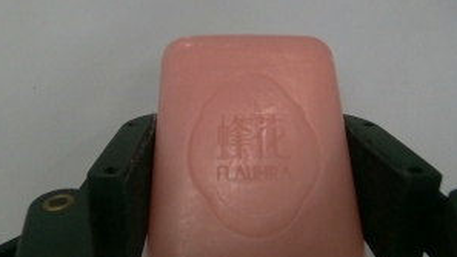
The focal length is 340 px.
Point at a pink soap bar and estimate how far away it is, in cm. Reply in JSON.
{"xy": [254, 236], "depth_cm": 6.8}
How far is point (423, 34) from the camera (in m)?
0.141
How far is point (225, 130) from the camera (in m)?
0.076
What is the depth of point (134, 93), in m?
0.131
